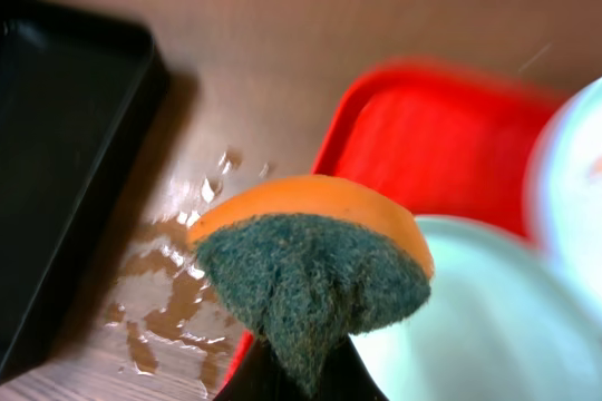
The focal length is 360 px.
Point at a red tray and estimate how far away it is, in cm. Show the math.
Location: (436, 126)
Edges: (336, 116), (526, 163)
Size in pixels = √((526 − 336)² + (163 − 116)²) = 196 px
Physical size ≈ 13.3 cm
Distance from the camera = focal length × physical size / size in pixels = 360 × 13.3 / 196 = 24.4 cm
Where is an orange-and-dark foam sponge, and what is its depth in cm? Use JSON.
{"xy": [312, 255], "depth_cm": 7.3}
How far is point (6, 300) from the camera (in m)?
0.260
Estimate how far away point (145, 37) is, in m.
0.262
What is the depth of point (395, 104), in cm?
26.2
